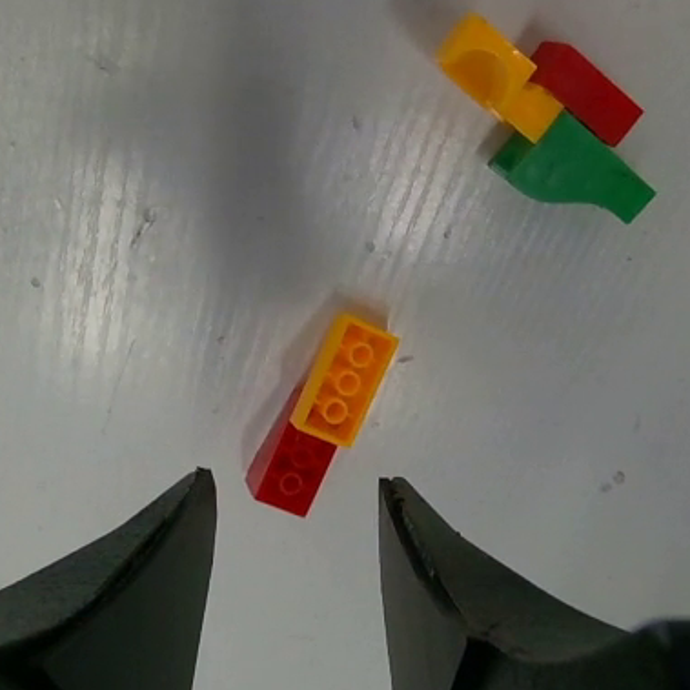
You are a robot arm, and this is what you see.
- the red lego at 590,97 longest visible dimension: 27 mm
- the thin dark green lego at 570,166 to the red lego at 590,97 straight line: 15 mm
